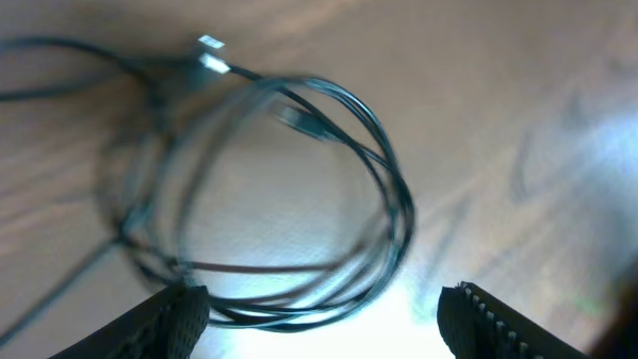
farther item, the spot at (187, 311) vs the spot at (435, 131) - the spot at (435, 131)
less depth (the spot at (483, 197) vs the spot at (32, 247)) - the spot at (32, 247)
which nearer the spot at (371, 202) or the spot at (551, 14) - the spot at (371, 202)
distance camera to the spot at (284, 343) - 251 millimetres
est. distance the spot at (435, 131) to the spot at (371, 202) - 82 millimetres
distance between the spot at (187, 311) and the spot at (284, 343) - 176 millimetres
